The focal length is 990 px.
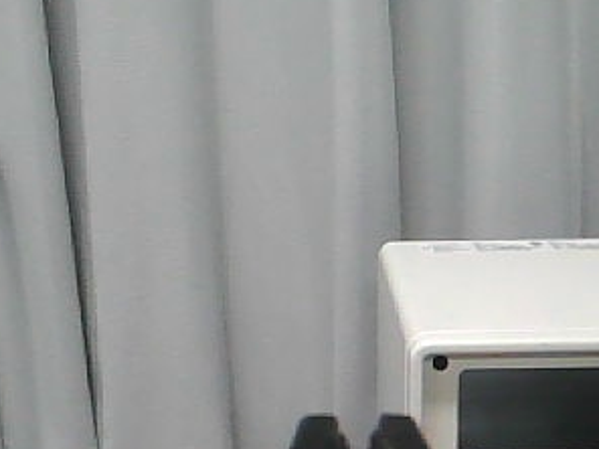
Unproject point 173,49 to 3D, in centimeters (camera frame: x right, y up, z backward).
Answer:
(-9.4, 13.1, -75.0)

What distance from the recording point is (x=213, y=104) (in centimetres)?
77.4

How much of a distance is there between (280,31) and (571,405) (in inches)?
13.58

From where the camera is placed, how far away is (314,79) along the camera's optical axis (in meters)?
0.76

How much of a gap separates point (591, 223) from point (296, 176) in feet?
0.80

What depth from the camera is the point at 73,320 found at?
79.0cm

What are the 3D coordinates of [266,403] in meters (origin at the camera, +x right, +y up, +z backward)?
(-0.027, -0.145, -0.817)

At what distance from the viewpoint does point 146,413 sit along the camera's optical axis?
801 millimetres

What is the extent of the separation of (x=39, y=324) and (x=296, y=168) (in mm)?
231

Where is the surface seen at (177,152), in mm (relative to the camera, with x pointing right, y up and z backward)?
(-93, 55, -764)

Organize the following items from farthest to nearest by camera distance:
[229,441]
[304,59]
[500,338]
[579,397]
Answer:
[229,441] > [304,59] > [579,397] > [500,338]

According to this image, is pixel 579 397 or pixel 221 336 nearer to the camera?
pixel 579 397

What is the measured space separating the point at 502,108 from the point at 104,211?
315 millimetres

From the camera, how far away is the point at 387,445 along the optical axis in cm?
10.3

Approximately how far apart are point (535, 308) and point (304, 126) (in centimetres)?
29.1

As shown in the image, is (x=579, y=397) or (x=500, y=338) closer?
(x=500, y=338)

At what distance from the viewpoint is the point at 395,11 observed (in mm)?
760

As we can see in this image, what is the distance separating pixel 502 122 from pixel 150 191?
0.904ft

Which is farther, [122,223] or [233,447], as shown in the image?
[233,447]

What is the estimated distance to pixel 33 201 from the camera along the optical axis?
2.506 feet

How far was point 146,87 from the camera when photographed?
75.7cm

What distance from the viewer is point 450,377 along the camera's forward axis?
503 mm

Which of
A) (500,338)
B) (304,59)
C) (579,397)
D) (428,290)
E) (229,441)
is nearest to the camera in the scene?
(500,338)
